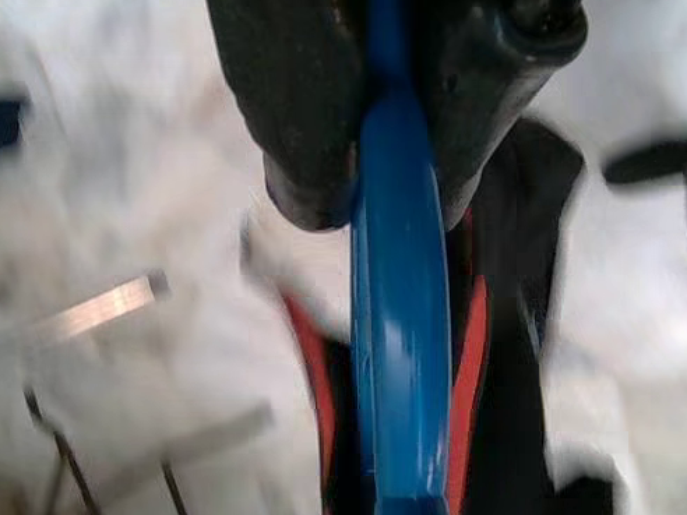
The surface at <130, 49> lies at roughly 936 mm from the camera.
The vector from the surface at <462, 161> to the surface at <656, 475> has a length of 993 mm.
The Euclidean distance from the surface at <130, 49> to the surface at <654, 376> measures 1019 mm.
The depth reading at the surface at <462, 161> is 69 mm.
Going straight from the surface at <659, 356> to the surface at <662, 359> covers 6 mm.
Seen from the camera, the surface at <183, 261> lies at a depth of 977 mm.
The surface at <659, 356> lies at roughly 943 mm from the camera.
